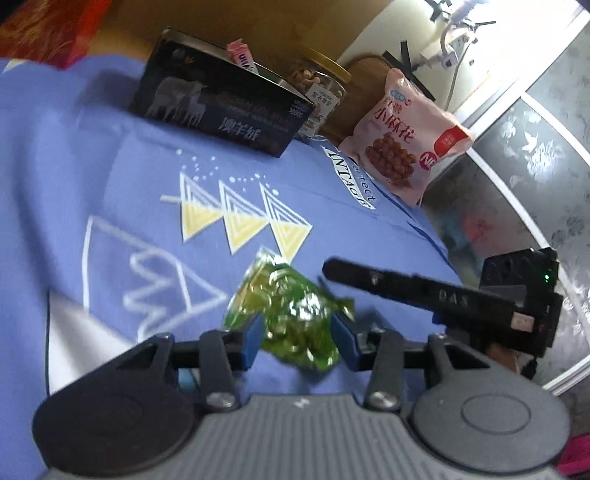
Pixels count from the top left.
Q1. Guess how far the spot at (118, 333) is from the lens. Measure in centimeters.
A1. 10.6

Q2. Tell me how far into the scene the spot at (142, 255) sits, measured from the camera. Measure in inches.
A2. 5.5

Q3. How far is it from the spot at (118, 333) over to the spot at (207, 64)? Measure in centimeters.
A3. 23.9

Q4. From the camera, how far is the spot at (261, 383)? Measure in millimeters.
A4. 138

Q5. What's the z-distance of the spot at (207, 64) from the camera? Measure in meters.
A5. 0.205

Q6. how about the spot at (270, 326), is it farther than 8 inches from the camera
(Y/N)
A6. N

